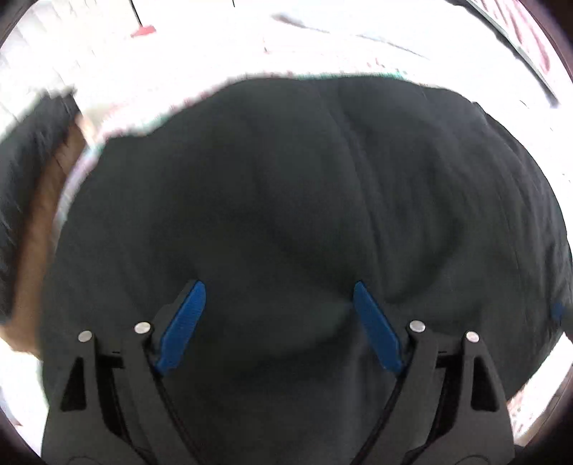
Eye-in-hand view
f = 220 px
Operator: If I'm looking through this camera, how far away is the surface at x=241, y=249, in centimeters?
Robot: 15.8cm
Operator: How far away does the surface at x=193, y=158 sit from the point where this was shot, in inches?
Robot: 7.6in
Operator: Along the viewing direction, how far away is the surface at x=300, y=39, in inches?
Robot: 11.1in
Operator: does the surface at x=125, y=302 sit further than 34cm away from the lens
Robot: No
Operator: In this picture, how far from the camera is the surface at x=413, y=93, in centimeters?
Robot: 20.5cm
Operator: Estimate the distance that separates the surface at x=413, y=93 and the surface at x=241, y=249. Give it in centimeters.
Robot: 27.8cm
